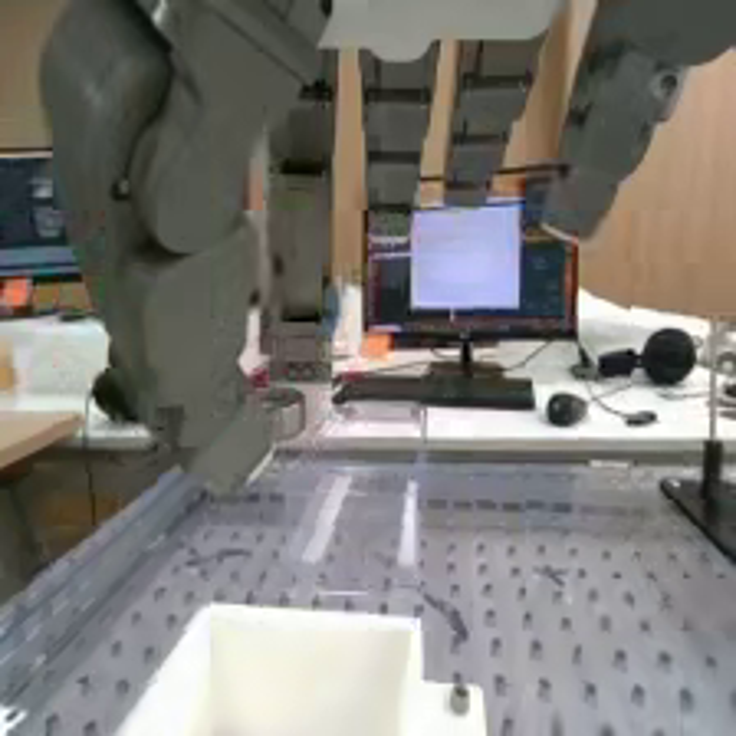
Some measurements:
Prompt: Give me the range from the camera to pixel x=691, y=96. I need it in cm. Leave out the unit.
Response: 230

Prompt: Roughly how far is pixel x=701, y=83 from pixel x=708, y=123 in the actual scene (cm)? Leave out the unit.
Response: 15

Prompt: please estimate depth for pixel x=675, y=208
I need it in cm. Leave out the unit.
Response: 235

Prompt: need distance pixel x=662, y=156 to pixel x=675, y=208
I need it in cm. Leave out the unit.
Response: 22

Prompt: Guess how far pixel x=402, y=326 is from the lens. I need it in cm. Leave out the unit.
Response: 115

